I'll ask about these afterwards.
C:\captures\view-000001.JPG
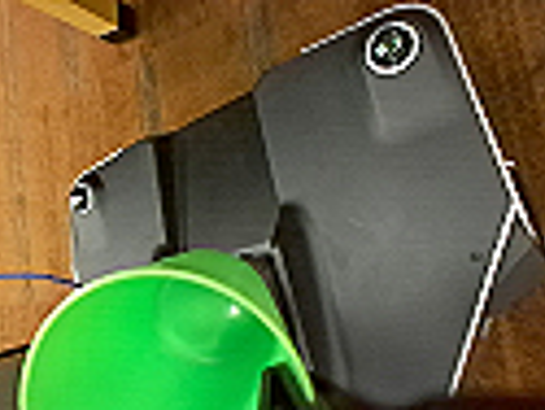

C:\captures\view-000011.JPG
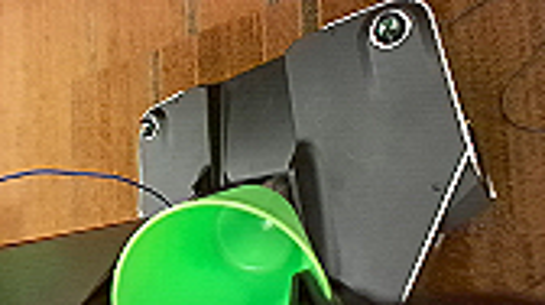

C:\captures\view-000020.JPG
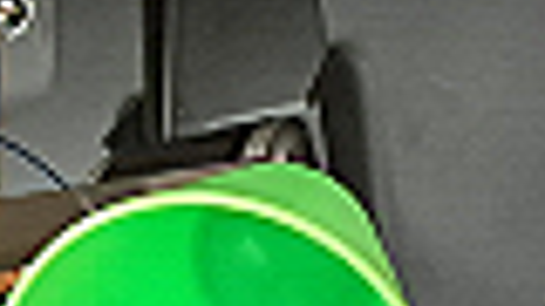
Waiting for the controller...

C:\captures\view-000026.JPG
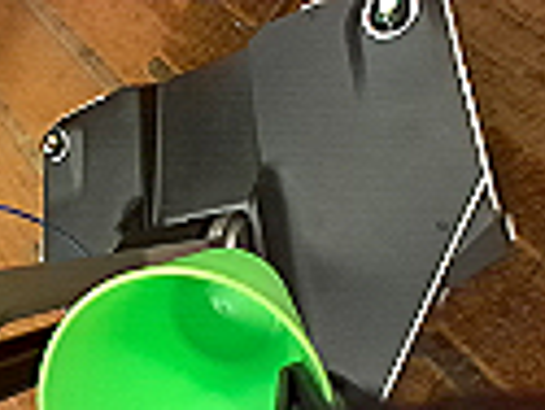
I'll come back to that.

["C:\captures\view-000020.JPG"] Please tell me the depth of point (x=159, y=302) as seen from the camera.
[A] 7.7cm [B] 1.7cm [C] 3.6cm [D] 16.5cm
D
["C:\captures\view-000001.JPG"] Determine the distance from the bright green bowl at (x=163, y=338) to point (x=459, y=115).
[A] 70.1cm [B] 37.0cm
B
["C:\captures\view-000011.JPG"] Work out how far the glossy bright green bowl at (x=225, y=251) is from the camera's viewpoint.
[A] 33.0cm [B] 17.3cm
B
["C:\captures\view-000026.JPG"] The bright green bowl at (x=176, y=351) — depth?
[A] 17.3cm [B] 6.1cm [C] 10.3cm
A
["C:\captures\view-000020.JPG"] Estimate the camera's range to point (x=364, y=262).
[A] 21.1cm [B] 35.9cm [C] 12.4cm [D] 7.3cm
C
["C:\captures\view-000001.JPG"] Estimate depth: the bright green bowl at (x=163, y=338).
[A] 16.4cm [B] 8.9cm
A
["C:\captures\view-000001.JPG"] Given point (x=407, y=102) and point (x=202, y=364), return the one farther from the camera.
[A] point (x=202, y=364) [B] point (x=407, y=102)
B
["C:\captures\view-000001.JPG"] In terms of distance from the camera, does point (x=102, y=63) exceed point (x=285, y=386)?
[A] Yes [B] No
A
